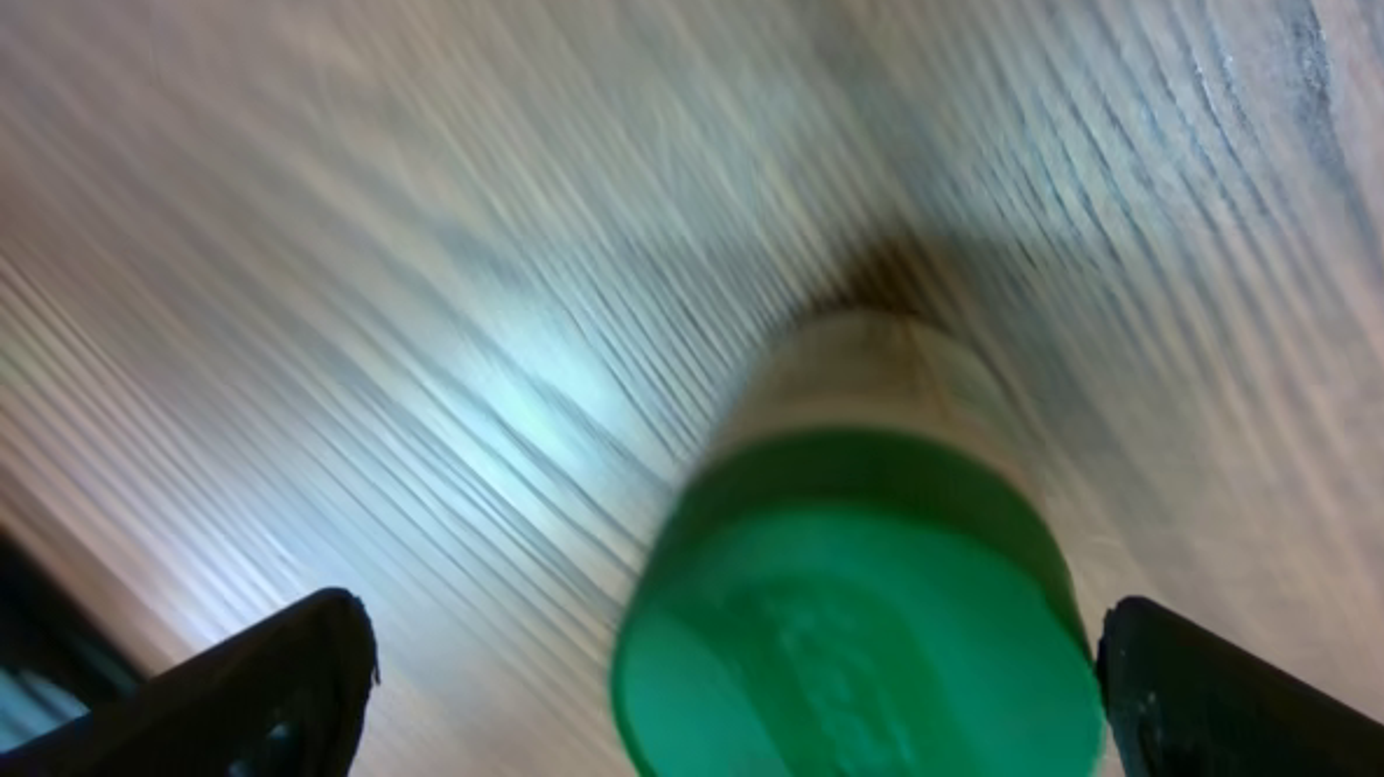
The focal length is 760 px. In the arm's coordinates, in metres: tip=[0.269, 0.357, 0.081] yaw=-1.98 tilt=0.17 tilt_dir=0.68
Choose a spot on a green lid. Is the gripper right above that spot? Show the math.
Green lid: at (853, 638)
Spot straight below the gripper: (741, 621)
Gap right in the picture ≈ 0.015 m
Gap up in the picture ≈ -0.001 m
Picture right, in the arm's axes = (cos(yaw), sin(yaw)) = (cos(-1.98), sin(-1.98)) = (-0.398, -0.917)
Picture up, in the arm's axes = (-sin(yaw), cos(yaw)) = (0.917, -0.398)
Move = gap right · picture right + gap up · picture up = 0.015 · (-0.398, -0.917) + (-0.001) · (0.917, -0.398) = (-0.007, -0.013) m
Target = tip + move = (0.269, 0.357) + (-0.007, -0.013) = (0.262, 0.344) m
Distance to move = √((-0.007)² + (-0.013)²) = 0.015 m
Lined up (within 0.02 m)? 0.015 < 0.02, so yes
